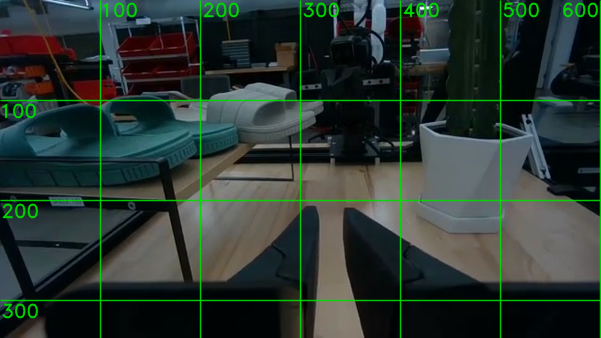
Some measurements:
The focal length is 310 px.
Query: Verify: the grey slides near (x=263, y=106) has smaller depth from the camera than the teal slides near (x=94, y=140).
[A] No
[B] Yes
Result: A
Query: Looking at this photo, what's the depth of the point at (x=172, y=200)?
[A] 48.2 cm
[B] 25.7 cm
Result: B
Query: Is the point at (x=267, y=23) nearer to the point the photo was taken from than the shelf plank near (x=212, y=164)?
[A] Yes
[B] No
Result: B
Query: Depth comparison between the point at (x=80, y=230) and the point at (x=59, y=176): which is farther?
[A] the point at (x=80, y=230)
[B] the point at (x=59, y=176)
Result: A
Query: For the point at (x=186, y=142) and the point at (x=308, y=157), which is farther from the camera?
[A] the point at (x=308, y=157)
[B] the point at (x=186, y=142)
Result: A
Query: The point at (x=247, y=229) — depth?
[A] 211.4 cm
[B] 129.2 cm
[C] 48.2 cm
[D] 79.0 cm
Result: C
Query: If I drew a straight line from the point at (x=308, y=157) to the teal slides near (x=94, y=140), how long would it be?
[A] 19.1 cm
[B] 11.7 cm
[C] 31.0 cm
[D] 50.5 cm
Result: D
